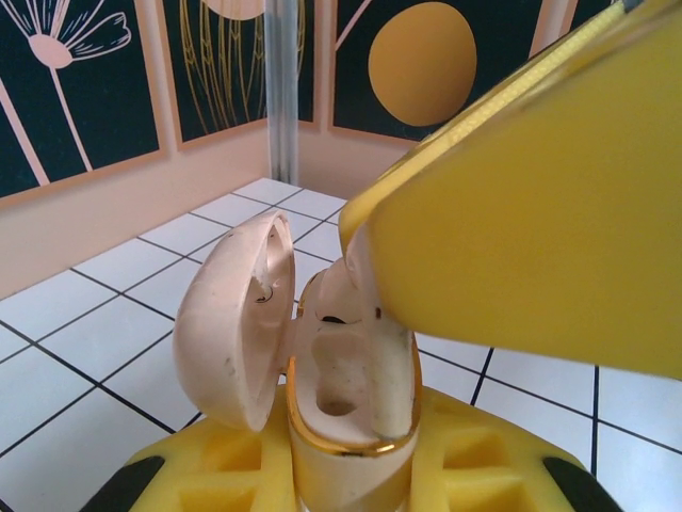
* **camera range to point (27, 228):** 0.476 metres
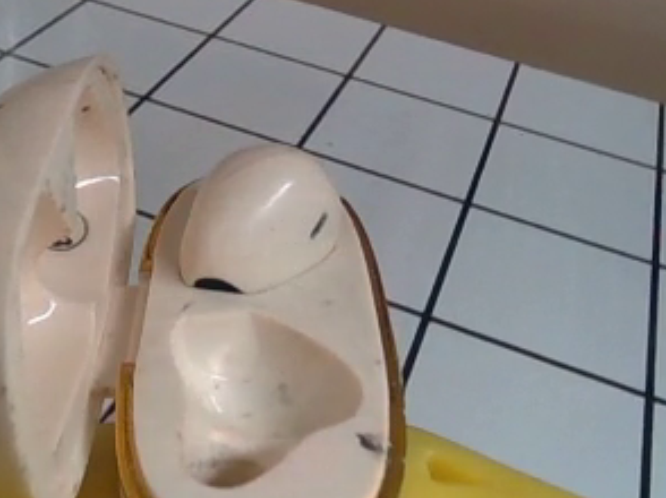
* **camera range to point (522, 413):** 0.394 metres
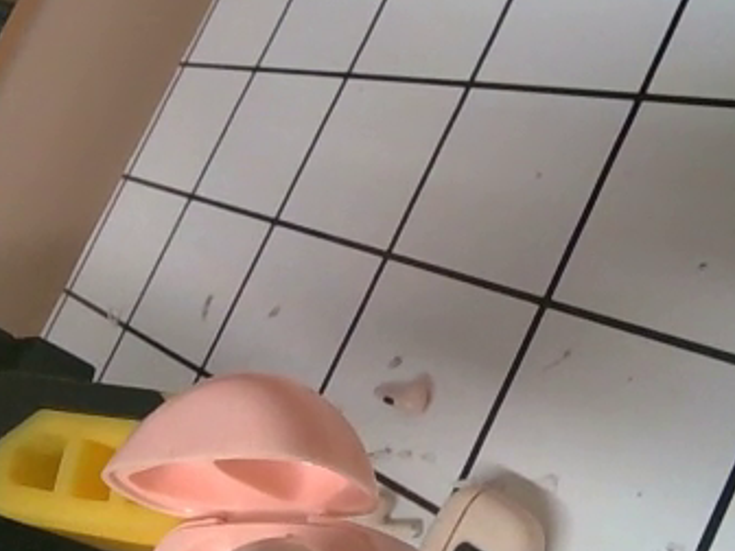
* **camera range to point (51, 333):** 0.645 metres
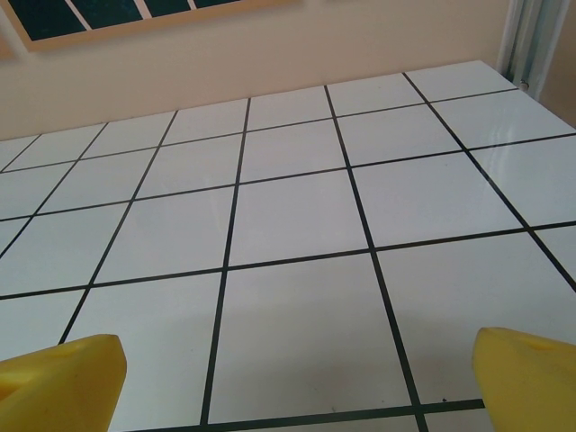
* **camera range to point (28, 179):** 0.396 metres
